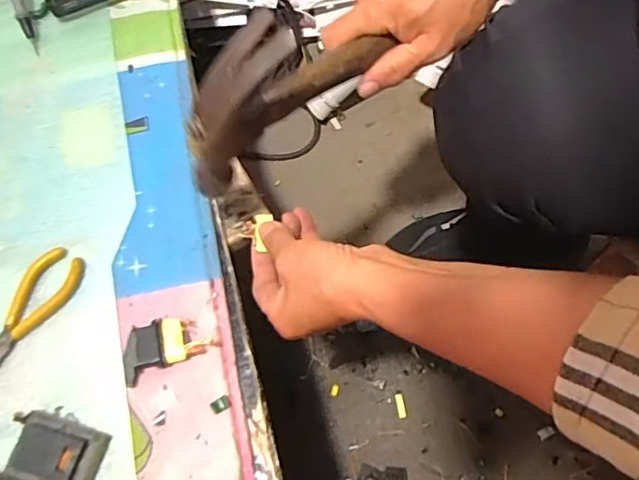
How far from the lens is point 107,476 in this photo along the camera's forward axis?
1.152ft

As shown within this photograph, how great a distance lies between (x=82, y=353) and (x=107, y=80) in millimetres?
235

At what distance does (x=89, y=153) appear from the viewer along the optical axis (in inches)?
17.31

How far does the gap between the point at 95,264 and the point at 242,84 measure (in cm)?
19.8

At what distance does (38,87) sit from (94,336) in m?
0.231

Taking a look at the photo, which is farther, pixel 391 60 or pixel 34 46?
pixel 34 46

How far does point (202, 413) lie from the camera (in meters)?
0.364

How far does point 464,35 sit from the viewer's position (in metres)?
0.361

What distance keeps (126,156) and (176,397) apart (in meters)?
0.198

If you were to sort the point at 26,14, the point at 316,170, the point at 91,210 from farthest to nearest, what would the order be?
the point at 316,170
the point at 26,14
the point at 91,210

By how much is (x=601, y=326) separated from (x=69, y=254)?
0.355 m

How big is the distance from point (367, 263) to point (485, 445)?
377 mm

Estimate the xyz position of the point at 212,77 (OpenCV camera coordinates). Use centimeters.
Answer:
(-5.9, -8.9, 30.1)

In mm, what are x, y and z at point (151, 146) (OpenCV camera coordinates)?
(-137, -76, 443)

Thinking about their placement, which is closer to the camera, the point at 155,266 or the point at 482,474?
the point at 155,266

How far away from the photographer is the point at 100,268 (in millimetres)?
404

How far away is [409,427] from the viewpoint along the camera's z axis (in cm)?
62.2

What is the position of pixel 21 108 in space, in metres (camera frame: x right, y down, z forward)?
(-0.253, -0.112, 0.460)

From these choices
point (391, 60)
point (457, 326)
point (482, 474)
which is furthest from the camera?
point (482, 474)

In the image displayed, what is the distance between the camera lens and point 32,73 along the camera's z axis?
474 millimetres

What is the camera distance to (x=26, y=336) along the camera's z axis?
15.12 inches

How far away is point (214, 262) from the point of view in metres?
0.406

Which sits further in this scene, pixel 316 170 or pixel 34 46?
pixel 316 170
